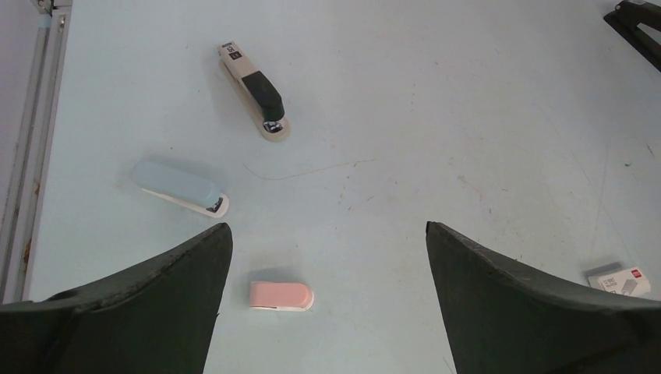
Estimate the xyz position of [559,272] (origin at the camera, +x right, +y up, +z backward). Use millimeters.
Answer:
(265, -98, -387)

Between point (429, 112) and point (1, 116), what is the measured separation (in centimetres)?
56.2

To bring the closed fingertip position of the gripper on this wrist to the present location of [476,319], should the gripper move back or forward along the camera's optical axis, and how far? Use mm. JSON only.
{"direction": "back", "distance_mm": 51}

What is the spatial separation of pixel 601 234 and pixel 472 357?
42.2 centimetres

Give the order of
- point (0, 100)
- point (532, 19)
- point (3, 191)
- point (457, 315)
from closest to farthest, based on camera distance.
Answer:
point (457, 315) → point (3, 191) → point (0, 100) → point (532, 19)

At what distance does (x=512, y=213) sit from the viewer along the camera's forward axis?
16.22 inches

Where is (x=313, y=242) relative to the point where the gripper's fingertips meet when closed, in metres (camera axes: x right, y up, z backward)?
(-0.020, -0.044, -0.234)

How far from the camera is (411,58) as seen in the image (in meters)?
0.492

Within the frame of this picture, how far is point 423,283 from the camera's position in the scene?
0.374 metres

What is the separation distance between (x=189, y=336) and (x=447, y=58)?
20.07 inches

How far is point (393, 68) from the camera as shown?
0.484 m

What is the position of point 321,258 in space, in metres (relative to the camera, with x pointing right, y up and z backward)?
(-0.012, -0.079, -0.378)

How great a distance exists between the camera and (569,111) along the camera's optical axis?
1.559 feet

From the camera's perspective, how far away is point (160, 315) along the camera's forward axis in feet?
0.285

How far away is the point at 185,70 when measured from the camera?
460 millimetres

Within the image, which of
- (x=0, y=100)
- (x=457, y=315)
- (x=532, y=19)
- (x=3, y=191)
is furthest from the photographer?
(x=532, y=19)

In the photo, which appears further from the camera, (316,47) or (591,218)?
(316,47)

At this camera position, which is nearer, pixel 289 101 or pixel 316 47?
pixel 289 101

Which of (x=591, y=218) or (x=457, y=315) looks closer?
(x=457, y=315)

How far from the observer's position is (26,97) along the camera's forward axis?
0.463 meters

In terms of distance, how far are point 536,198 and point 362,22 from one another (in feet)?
1.161

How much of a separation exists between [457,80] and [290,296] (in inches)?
14.85

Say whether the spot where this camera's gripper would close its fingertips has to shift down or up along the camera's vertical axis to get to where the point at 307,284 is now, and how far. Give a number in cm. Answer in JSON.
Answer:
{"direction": "down", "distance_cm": 8.8}

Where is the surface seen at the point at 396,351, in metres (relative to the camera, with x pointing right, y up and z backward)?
(0.067, -0.170, -0.347)

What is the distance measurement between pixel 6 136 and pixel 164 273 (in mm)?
514

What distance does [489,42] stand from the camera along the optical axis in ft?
1.690

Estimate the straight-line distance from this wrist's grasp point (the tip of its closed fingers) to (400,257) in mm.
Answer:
254
